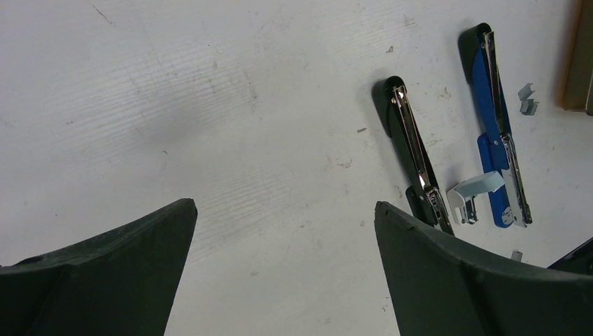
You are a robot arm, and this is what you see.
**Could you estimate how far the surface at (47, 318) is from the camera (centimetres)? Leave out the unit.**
6.1

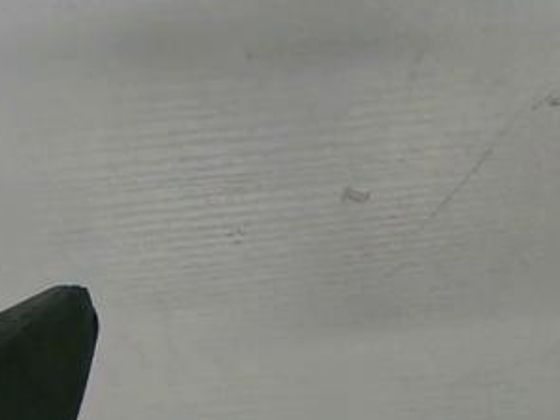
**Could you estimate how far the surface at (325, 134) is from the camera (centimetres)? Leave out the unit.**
26.2

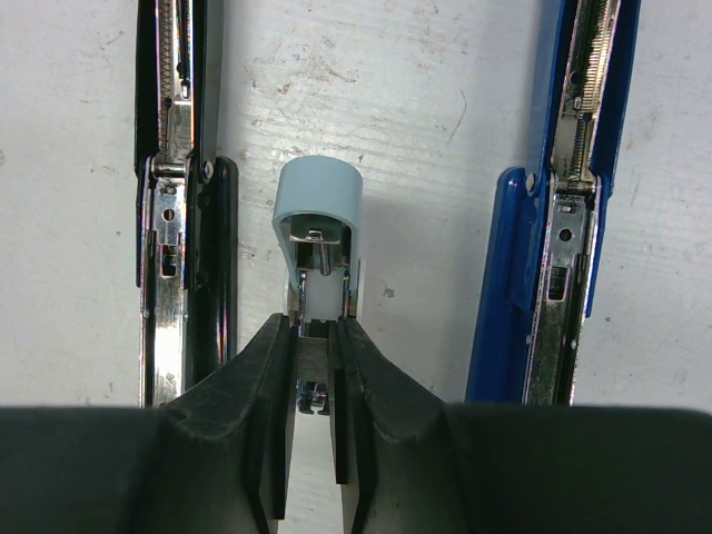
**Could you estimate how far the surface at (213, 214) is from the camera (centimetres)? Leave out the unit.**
17.2

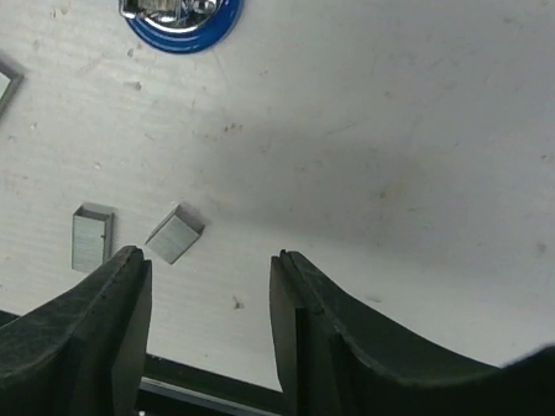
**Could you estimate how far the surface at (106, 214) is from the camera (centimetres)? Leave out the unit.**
19.4

